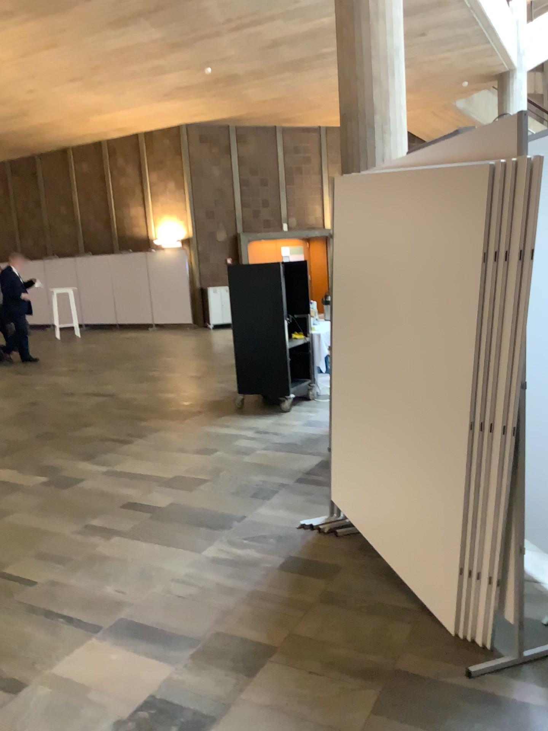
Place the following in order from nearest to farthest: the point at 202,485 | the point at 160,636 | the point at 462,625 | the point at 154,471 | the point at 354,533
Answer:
the point at 462,625 → the point at 160,636 → the point at 354,533 → the point at 202,485 → the point at 154,471

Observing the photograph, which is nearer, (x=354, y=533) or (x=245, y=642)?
(x=245, y=642)

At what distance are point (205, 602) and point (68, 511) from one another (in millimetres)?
1546

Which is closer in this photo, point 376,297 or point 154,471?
point 376,297

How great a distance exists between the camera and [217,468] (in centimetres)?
454

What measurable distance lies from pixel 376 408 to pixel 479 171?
1.22m

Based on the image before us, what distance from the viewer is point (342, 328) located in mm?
3090

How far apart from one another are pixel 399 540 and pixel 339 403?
79 cm

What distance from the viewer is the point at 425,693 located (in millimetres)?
2104

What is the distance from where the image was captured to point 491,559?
2246 mm

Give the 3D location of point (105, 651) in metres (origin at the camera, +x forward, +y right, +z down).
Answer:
(2.46, -0.69, 1.17)

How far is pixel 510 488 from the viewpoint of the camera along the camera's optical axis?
2.15 metres

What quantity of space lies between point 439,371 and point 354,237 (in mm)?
861

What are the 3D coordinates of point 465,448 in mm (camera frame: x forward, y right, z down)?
(2217, 696, 311)

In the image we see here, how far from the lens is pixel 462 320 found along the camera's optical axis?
2.15 metres

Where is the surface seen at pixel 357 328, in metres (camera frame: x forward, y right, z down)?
(2.97, 0.40, -0.17)

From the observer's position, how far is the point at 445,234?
7.21 feet

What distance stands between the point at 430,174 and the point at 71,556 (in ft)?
8.70

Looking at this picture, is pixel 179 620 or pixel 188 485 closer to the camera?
pixel 179 620

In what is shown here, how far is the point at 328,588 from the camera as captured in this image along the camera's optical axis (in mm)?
2812

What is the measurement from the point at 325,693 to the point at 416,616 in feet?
1.95

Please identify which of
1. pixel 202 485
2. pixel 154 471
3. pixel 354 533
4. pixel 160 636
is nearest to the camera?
pixel 160 636

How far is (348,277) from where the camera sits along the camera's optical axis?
117 inches
